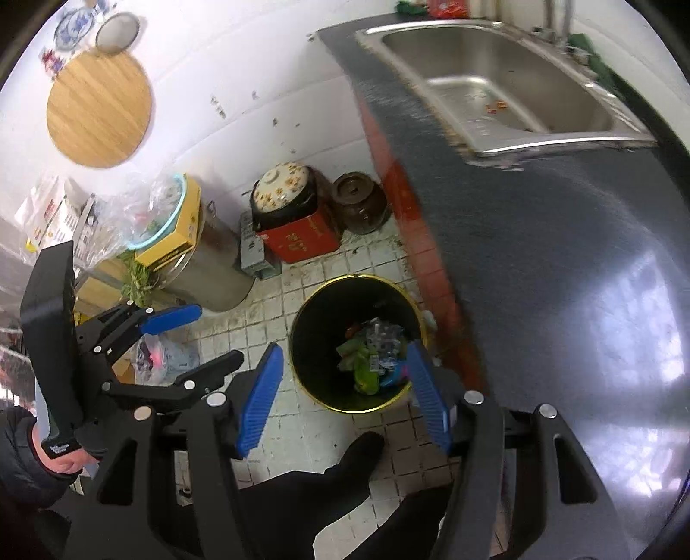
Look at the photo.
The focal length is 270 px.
Of the two, the spot at [560, 340] and the spot at [183, 218], the farther is the spot at [183, 218].
Relative to the camera, the spot at [202, 150] sits at a depth of 77.4 centimeters.
Of the spot at [339, 440] and the spot at [530, 142], the one in front from the camera's view is the spot at [530, 142].
The camera is separated from the spot at [316, 207] by 86.6 centimeters.
The spot at [202, 150] and the spot at [316, 207] are 49.4 centimeters apart.
The depth at the spot at [304, 335] is 51.6 centimeters.
